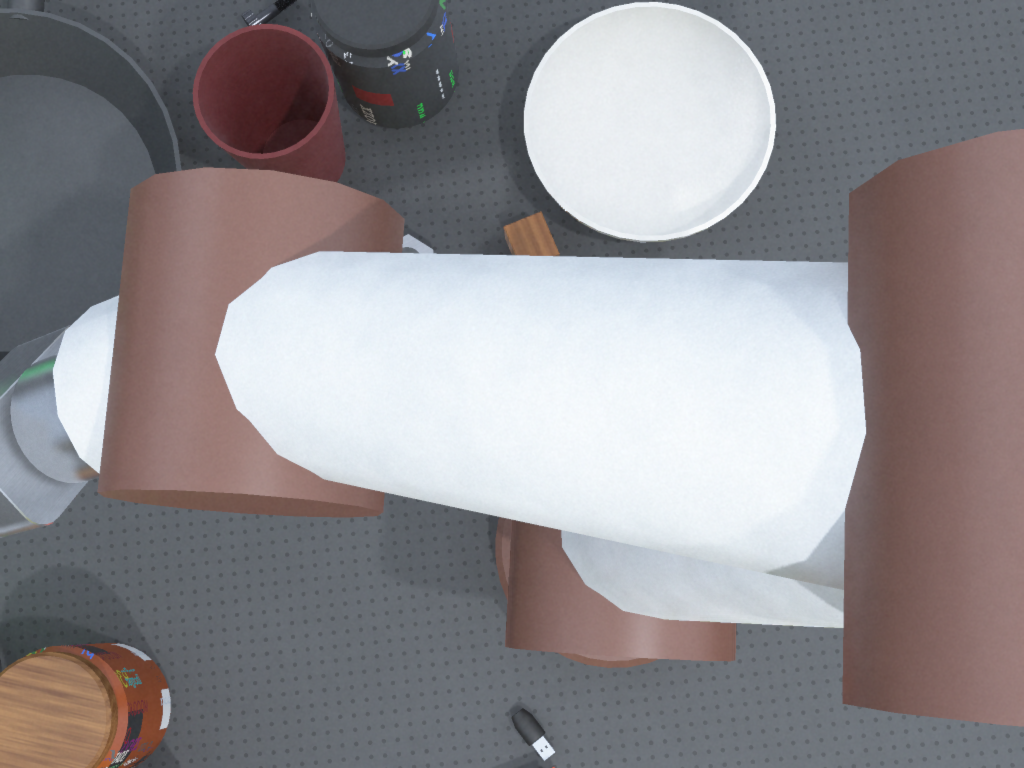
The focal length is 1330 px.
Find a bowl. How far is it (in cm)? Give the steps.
Position in the image: (649, 121)
Opposite edges: (524, 122), (775, 122)
Size in the image = 775 - 524 = 251 px
True size ≈ 15.2 cm
Depth = focal length · true size / size in the image = 1330 · 15.2 / 251 = 80.5 cm
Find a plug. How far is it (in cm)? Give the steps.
Position in the image: (532, 733)
Opposite edges: (517, 712), (549, 755)
Size in the image = √((549 - 517)² + (755 - 712)²) = 54 px
True size ≈ 3.1 cm
Depth = focal length · true size / size in the image = 1330 · 3.1 / 54 = 76.4 cm
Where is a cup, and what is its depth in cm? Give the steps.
Position in the image: (271, 102)
Opposite edges: (193, 86), (337, 108)
Size in the image = √((337 - 193)² + (108 - 86)²) = 146 px
True size ≈ 8.4 cm
Depth = focal length · true size / size in the image = 1330 · 8.4 / 146 = 76.5 cm
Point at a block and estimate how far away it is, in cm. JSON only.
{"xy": [530, 237], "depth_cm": 81.2}
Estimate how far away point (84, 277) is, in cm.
84.5
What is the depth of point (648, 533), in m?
0.347
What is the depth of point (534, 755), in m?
0.786
